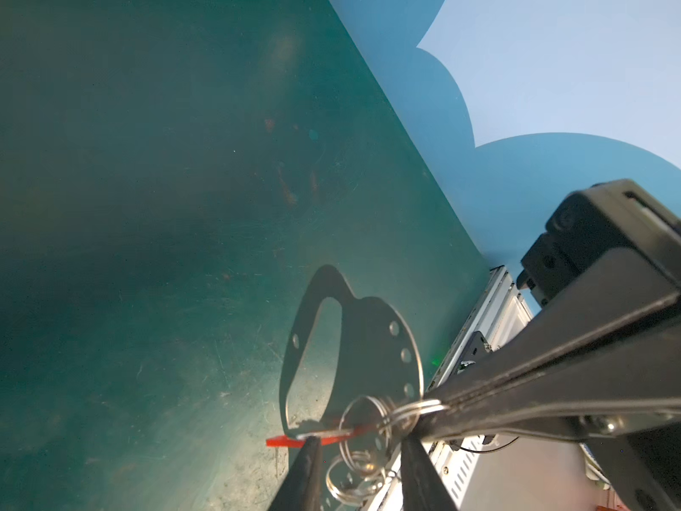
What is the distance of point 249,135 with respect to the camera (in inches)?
15.51

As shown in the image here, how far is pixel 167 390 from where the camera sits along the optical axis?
0.839 ft

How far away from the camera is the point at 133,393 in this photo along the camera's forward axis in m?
0.244

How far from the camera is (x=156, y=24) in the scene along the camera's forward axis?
14.87 inches

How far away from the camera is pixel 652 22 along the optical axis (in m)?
0.380

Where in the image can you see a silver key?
(324, 432)

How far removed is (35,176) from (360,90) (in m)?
0.468

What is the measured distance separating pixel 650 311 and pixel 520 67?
0.549 metres

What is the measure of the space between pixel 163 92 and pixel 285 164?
14.5cm

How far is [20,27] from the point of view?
30.2 centimetres

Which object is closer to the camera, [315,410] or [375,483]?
[375,483]

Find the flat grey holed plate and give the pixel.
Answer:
(370,345)

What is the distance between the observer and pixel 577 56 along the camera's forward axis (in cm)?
43.6

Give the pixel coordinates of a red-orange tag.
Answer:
(278,440)

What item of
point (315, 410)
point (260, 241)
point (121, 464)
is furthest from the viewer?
point (260, 241)

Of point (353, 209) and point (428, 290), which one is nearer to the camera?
point (353, 209)

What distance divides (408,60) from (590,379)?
64.1 cm

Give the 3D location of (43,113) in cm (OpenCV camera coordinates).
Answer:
(-26.0, -11.6, 28.6)

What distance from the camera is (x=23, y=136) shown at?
272 millimetres

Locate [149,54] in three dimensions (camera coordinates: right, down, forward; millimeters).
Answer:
(-211, -207, 360)

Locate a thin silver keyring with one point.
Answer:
(418, 407)
